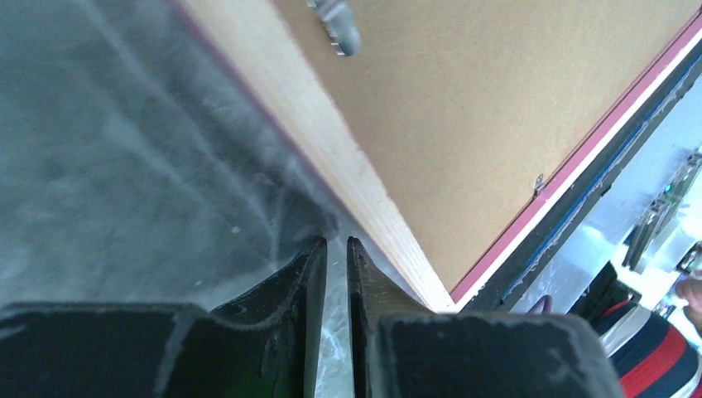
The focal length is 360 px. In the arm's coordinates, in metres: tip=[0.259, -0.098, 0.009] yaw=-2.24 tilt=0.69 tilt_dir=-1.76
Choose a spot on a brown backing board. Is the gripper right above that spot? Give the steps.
Brown backing board: at (473, 90)
Where the gripper would land: (327, 235)
Offset right in the picture ≈ 0.069 m
Offset up in the picture ≈ 0.053 m
Picture right, in the arm's axes = (cos(yaw), sin(yaw)) = (cos(-2.24), sin(-2.24)) = (-0.620, -0.784)
Picture up, in the arm's axes = (-sin(yaw), cos(yaw)) = (0.784, -0.620)
Move = offset right * picture right + offset up * picture up = 0.069 * (-0.620, -0.784) + 0.053 * (0.784, -0.620) = (-0.001, -0.087) m
Goal = tip + move = (0.259, -0.098) + (-0.001, -0.087) = (0.258, -0.185) m
Distance to move = sqrt((-0.001)^2 + (-0.087)^2) = 0.087 m
Lined up (within 0.02 m)? 0.087 >= 0.02, so no
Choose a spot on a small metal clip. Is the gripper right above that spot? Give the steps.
Small metal clip: at (347, 33)
Where the gripper would land: (327, 235)
Offset right in the picture ≈ 0.002 m
Offset up in the picture ≈ 0.080 m
Picture right, in the arm's axes = (cos(yaw), sin(yaw)) = (cos(-2.24), sin(-2.24)) = (-0.620, -0.784)
Picture up, in the arm's axes = (-sin(yaw), cos(yaw)) = (0.784, -0.620)
Move = offset right * picture right + offset up * picture up = 0.002 * (-0.620, -0.784) + 0.080 * (0.784, -0.620) = (0.061, -0.051) m
Goal = tip + move = (0.259, -0.098) + (0.061, -0.051) = (0.320, -0.149) m
Distance to move = sqrt(0.061^2 + (-0.051)^2) = 0.080 m
Lined up (within 0.02 m)? 0.080 >= 0.02, so no
